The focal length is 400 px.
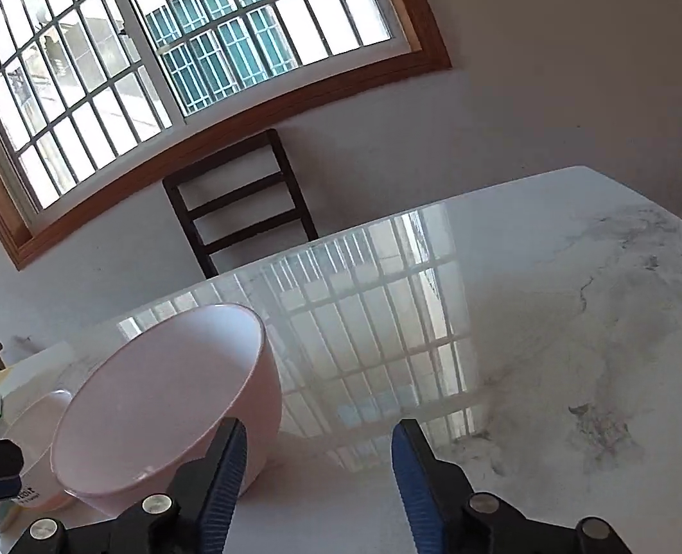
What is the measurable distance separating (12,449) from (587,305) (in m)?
0.362

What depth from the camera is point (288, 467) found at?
0.208 m

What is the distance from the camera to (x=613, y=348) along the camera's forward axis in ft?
0.643

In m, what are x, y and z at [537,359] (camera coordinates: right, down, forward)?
(0.120, 0.046, 0.215)

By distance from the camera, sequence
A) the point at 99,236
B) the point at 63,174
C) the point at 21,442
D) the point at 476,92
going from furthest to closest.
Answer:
1. the point at 63,174
2. the point at 99,236
3. the point at 476,92
4. the point at 21,442

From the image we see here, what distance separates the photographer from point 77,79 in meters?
1.011

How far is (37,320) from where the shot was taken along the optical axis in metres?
1.139

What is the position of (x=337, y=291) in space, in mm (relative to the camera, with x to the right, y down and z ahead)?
(-3, 14, 373)

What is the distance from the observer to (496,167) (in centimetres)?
103.6

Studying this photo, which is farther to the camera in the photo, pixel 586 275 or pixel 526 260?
pixel 526 260

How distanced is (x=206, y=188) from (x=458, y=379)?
95.4 centimetres

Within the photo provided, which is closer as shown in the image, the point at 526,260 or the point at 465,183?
the point at 526,260

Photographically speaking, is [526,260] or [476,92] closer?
[526,260]

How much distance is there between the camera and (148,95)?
41.88 inches

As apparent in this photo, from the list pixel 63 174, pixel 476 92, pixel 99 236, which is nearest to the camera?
pixel 476 92

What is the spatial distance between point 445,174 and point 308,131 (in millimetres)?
382

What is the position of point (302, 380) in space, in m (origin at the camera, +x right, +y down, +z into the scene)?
(-0.027, 0.074, 0.276)

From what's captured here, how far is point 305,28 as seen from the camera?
1.040 m

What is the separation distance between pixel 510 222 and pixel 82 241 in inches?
46.34

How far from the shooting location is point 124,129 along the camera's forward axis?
111.3cm

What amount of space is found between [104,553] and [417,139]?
3.496 feet

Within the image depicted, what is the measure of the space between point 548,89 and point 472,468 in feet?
3.726

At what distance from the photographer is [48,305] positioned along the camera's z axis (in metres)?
1.118
